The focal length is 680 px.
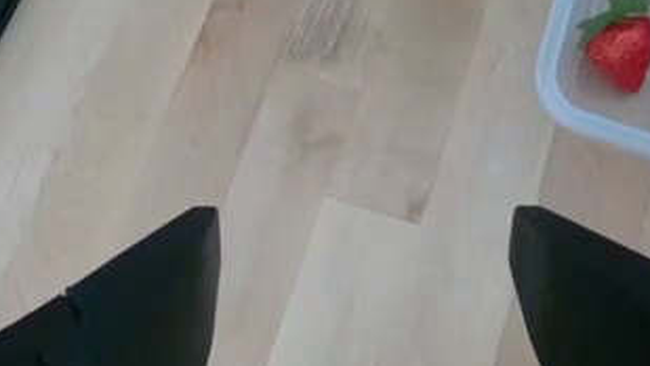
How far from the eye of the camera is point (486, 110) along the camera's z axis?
1.088 feet

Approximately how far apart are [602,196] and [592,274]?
0.25 metres

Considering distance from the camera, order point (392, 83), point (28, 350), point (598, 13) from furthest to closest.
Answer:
1. point (392, 83)
2. point (598, 13)
3. point (28, 350)

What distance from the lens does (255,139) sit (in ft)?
1.13

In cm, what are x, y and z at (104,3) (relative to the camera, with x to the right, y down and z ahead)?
(-12.5, -10.2, 37.4)

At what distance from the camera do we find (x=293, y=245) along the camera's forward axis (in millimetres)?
328

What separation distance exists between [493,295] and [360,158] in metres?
0.09

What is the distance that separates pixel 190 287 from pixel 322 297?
0.777 ft

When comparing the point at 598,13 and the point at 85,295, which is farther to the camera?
the point at 598,13

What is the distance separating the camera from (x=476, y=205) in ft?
1.05

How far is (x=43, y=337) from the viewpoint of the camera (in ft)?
0.21

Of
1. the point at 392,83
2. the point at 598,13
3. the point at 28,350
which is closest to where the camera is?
the point at 28,350

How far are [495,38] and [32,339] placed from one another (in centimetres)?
31.1

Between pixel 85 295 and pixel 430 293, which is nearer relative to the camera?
pixel 85 295

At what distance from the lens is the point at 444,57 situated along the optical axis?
0.34m

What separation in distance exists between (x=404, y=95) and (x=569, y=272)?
25.7 centimetres

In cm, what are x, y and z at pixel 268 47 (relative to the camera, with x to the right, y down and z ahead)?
(-3.0, -7.2, 35.5)

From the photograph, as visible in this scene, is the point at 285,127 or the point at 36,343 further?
the point at 285,127

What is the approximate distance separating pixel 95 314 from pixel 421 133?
0.28 metres

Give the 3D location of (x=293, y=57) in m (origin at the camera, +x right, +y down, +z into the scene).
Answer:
(-0.017, -0.066, 0.352)

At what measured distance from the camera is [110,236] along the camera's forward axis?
0.34 meters

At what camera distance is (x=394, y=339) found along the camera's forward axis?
1.022 ft

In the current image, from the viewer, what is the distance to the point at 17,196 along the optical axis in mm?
352
